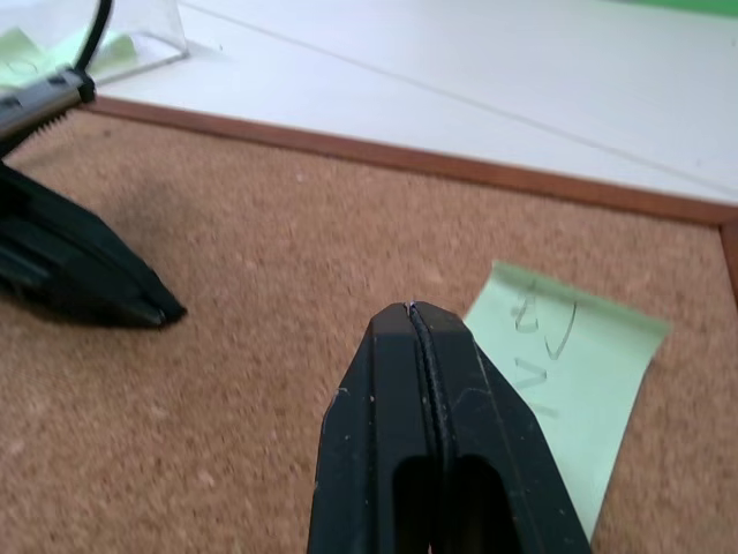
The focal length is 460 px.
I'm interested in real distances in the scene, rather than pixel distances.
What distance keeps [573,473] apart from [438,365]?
6.6 cm

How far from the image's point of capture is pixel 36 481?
0.11 meters

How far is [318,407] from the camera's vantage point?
0.12 metres

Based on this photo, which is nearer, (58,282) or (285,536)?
(285,536)

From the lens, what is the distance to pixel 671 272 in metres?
0.16

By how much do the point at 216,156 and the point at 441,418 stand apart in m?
0.20

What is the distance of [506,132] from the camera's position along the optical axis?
263 mm

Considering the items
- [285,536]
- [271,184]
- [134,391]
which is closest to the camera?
[285,536]

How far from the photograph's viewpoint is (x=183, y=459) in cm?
11.5

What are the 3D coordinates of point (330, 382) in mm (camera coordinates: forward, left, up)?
(130, 9, -30)

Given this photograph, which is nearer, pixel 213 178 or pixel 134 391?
pixel 134 391

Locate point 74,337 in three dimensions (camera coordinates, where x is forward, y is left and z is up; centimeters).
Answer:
(14.5, 9.3, -2.0)

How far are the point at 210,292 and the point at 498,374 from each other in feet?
0.38

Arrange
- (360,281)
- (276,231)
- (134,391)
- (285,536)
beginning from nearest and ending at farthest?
(285,536) → (134,391) → (360,281) → (276,231)

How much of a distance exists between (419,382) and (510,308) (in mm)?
90

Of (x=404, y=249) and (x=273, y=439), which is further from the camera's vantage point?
(x=404, y=249)

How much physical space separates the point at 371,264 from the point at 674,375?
0.326 ft

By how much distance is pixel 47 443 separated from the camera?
119 millimetres

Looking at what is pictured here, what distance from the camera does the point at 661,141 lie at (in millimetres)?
251

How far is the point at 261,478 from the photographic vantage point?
11.1 cm

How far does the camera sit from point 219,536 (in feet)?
0.34

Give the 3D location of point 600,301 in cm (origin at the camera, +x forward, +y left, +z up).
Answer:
(14.9, -7.9, -0.8)
